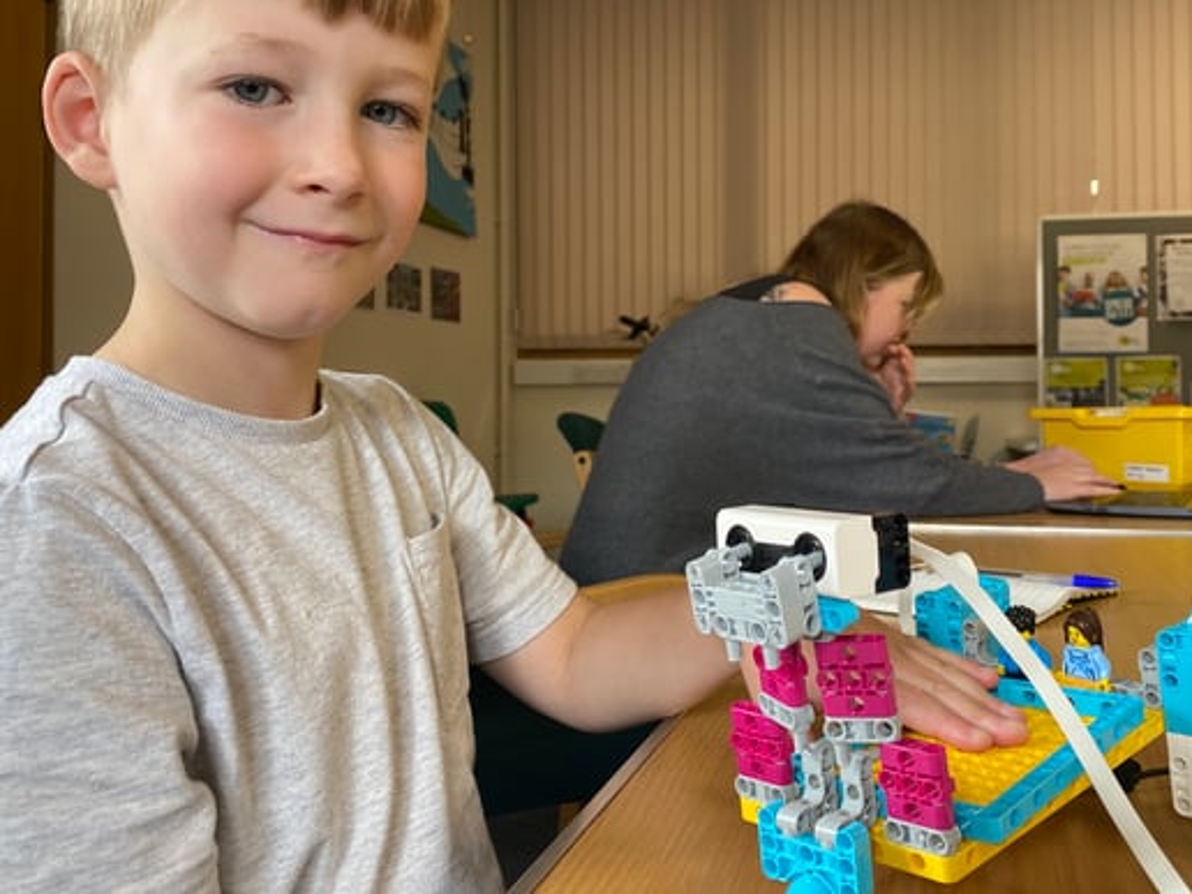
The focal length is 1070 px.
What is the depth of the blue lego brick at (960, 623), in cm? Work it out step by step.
Edges: (914, 603), (1011, 603)
Real size across the view ≈ 6.2 cm
Size in the image = 1011 − 914 = 97 px
Distance from the camera = focal length × real size / size in the image = 1070 × 6.2 / 97 = 68.4 cm
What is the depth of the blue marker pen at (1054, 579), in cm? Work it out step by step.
Edges: (980, 571), (1118, 590)
Real size across the view ≈ 14.4 cm
Size in the image = √((1118 − 980)² + (590 − 571)²) = 139 px
Distance from the camera = focal length × real size / size in the image = 1070 × 14.4 / 139 = 110.8 cm
